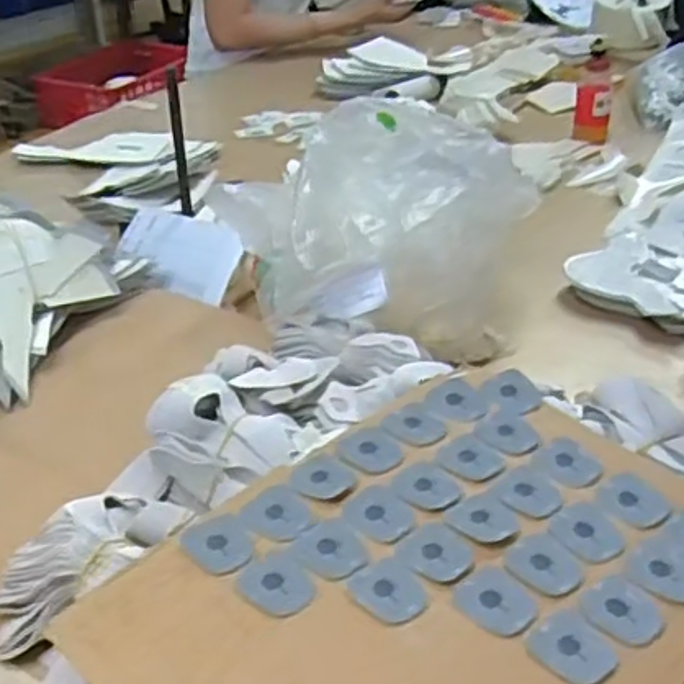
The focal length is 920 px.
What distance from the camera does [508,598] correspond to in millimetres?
471

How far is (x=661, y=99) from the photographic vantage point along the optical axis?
130.9cm

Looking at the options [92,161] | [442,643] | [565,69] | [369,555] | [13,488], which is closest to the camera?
[442,643]

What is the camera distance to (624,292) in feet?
2.89

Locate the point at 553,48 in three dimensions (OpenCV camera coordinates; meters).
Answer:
(0.365, -0.506, 1.556)

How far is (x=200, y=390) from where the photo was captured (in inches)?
24.79

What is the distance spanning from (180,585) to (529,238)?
2.128 feet

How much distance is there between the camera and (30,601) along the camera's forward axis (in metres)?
0.52

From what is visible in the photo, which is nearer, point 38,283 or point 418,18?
point 38,283

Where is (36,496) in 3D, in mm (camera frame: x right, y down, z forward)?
(-210, 106, 636)

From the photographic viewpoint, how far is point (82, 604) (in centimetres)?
47.1

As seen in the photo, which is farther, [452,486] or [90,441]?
[90,441]

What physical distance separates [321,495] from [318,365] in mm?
158

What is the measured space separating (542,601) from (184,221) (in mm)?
597

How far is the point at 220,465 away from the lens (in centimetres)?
59.4

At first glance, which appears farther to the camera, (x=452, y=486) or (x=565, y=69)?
(x=565, y=69)

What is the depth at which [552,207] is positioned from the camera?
3.563ft

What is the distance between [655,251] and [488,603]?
0.60 meters

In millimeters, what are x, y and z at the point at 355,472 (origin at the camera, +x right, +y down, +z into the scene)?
(8, 77, 546)

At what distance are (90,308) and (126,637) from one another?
439 mm

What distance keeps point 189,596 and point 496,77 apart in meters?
1.15

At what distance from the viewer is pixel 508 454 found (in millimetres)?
558

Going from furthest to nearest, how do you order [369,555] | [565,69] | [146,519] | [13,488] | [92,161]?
[565,69]
[92,161]
[13,488]
[146,519]
[369,555]
